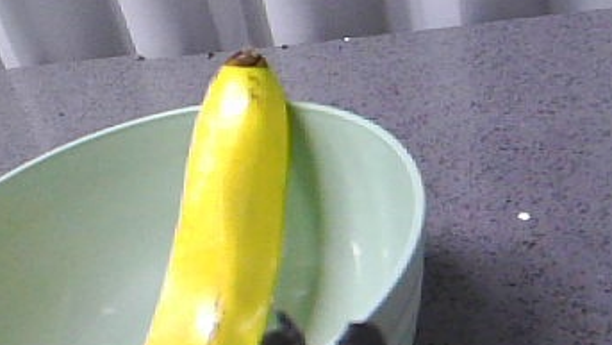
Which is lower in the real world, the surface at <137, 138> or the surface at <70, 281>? surface at <70, 281>
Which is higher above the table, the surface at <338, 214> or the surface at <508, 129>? surface at <338, 214>
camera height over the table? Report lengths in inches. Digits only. 9.9
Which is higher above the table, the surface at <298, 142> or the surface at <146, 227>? surface at <298, 142>
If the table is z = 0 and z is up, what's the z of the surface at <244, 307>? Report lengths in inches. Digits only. 1.9
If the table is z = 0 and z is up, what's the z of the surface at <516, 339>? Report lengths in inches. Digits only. 0.0
